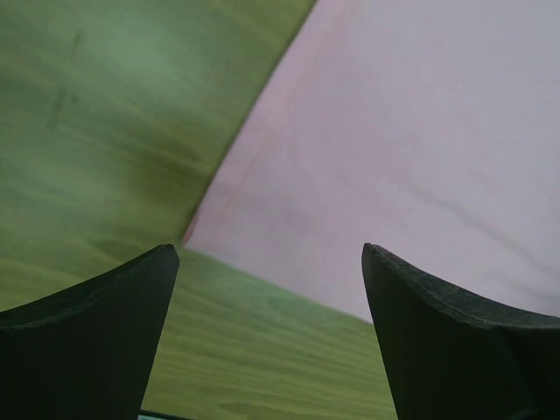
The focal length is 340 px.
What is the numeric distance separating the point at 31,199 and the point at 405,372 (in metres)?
0.20

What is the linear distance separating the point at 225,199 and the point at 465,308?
16.3cm

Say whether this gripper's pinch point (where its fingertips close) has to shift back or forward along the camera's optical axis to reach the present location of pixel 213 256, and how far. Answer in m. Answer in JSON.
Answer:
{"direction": "forward", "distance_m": 0.076}

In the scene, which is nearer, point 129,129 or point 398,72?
point 129,129

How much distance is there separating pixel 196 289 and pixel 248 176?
8.3 cm

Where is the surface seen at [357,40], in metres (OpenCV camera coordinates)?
(0.048, -0.111, 0.217)

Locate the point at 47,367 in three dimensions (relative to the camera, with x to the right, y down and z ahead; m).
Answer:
(-0.048, 0.032, 0.070)

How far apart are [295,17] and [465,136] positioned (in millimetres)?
158

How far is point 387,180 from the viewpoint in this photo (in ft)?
0.82

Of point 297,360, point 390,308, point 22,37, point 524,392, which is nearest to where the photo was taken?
point 524,392

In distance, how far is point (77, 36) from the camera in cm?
17.2

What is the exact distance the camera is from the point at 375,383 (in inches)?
11.93

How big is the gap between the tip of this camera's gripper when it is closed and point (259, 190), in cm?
8.1

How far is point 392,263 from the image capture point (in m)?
0.12

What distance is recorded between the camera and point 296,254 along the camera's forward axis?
0.800 ft

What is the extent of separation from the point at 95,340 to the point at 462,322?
0.09 m

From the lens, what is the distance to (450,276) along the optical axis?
0.30 meters

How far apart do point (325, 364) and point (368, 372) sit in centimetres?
4.7

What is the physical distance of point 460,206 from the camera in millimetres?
279

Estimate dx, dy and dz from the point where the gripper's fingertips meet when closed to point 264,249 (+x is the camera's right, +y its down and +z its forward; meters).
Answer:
(-0.006, 0.008, 0.086)

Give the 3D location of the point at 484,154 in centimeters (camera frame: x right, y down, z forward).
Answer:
(16.2, -4.9, 27.3)

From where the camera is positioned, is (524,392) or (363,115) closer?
(524,392)

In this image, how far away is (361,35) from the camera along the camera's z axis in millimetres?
217

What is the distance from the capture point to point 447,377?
7.7 cm

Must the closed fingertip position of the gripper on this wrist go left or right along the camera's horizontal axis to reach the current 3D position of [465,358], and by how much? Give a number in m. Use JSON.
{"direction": "right", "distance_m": 0.044}

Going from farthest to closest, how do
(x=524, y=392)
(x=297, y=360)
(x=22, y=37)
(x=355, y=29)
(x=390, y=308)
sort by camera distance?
(x=297, y=360) → (x=355, y=29) → (x=22, y=37) → (x=390, y=308) → (x=524, y=392)

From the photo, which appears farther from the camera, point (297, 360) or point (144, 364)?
point (297, 360)
